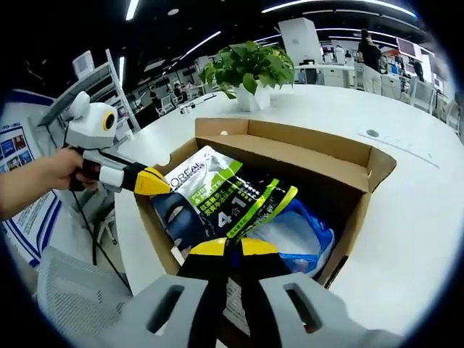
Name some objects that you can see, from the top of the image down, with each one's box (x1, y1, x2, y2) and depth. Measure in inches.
- green potted plant: [200, 41, 294, 111], 17.6 in
- white office chair: [185, 88, 196, 100], 206.2 in
- white office chair: [170, 93, 183, 107], 199.5 in
- white office chair: [157, 96, 175, 116], 180.1 in
- brown cardboard box: [136, 119, 396, 287], 4.7 in
- blue plastic bag: [247, 199, 334, 277], 4.6 in

